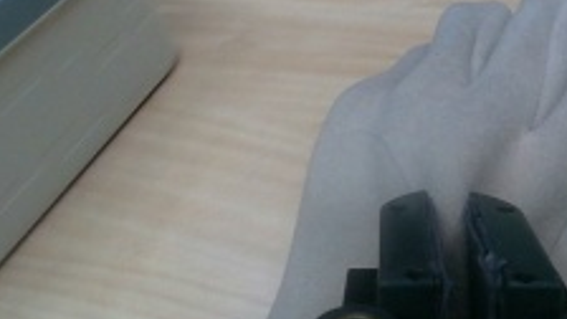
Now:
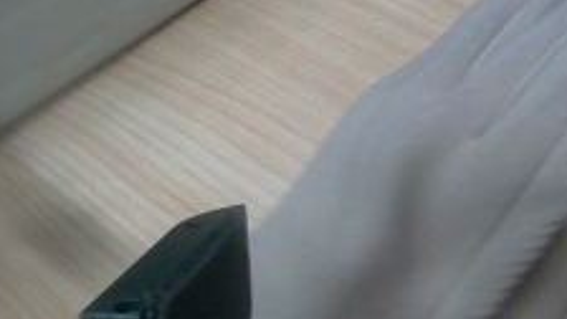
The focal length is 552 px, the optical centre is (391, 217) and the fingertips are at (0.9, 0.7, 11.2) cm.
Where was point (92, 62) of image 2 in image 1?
out of view
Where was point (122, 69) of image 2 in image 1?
[15, 273]
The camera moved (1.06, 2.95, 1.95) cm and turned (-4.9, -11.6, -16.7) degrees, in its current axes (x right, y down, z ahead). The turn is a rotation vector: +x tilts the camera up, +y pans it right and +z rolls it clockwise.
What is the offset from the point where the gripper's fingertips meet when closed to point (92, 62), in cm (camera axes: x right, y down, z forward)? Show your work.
In image 1: out of view, so can't triangulate
Estimated depth ≈ 24.7 cm
Right of the camera = (x - centre x) × depth / focal length = (92 - 391) × 24.7 / 552 = -13.4 cm
Down from the camera = (y - centre y) × depth / focal length = (62 - 217) × 24.7 / 552 = -6.9 cm
Offset = (right, down, depth) - fingertips = (-13.4, -6.9, 24.7) - (0.9, 0.7, 11.2) = (-14.3, -7.6, 13.5) cm
Between the fingers? no
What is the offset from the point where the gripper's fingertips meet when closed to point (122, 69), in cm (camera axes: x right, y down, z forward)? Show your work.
In image 1: (15, 273)
Lens distortion: small
Without the rotation = (15, 273) rotated by (4.9, 11.6, 16.7) degrees = (165, 139)
Parallax in y = 139 - 69 = 70 px
Pixels from centre = 139 - 217 = -78 px
Depth = (focal length × move down - pixels from centre × move ahead) / parallax = (552 × 2.95 - (-78) × 1.95) / 70 = (1628.4 - (-152.1)) / 70 = 1780.5 / 70 = 25.4 cm
Right of the camera = (x - centre x) × depth / focal length = (122 - 391) × 25.4 / 552 = -12.4 cm
Down from the camera = (y - centre y) × depth / focal length = (69 - 217) × 25.4 / 552 = -6.8 cm
Offset = (right, down, depth) - fingertips = (-12.4, -6.8, 25.4) - (0.9, 0.7, 11.2) = (-13.3, -7.5, 14.2) cm
Between the fingers? no
